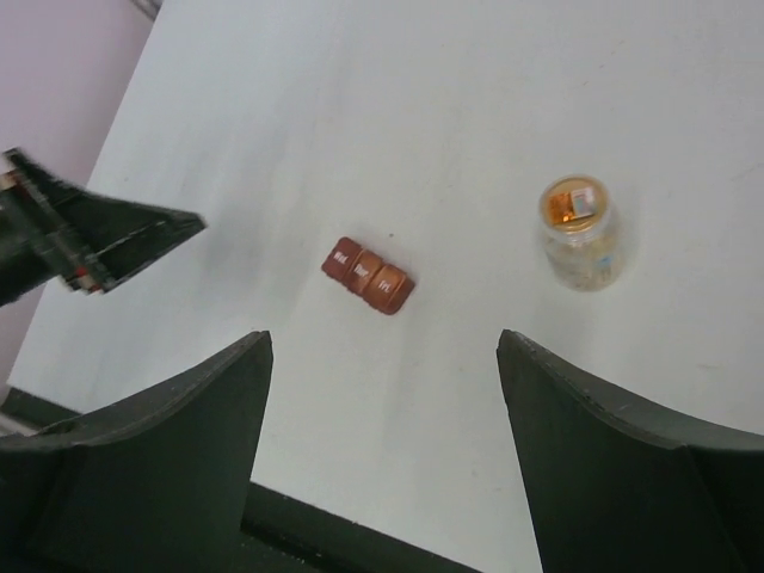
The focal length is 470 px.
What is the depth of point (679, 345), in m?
0.303
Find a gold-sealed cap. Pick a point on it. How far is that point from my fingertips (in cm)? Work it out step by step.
Where the fingertips would meet: at (383, 342), depth ~ 14.9 cm
Gold-sealed cap: at (577, 202), depth ~ 26.7 cm
Forward = object depth - fingertip depth = 26.7 - 14.9 = 11.8 cm
Right of the fingertips ~ 11.0 cm
Down from the fingertips ~ -6.7 cm
Straight-line distance = sqrt(forward**2 + right**2 + down**2) = sqrt(11.8**2 + 11.0**2 + (-6.7)**2) = 17.5 cm
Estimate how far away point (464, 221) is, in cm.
40.2
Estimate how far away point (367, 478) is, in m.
0.375
